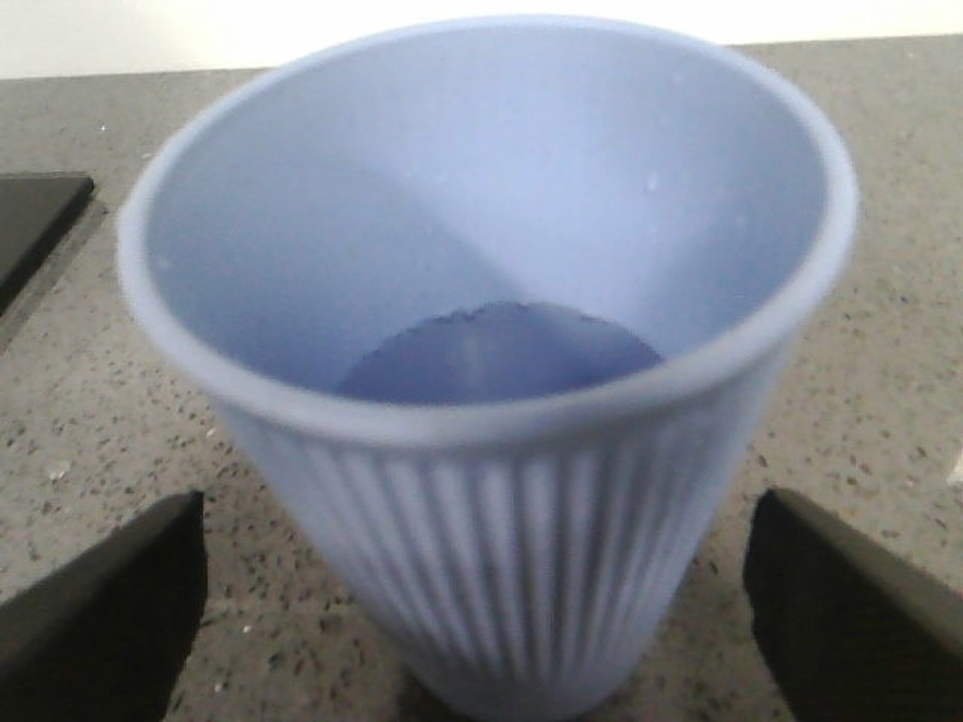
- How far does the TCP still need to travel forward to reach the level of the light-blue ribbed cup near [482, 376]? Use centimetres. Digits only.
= 3
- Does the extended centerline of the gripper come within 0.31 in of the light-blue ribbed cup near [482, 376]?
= No
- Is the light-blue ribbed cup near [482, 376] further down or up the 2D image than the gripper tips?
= Up
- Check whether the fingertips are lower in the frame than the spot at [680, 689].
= No
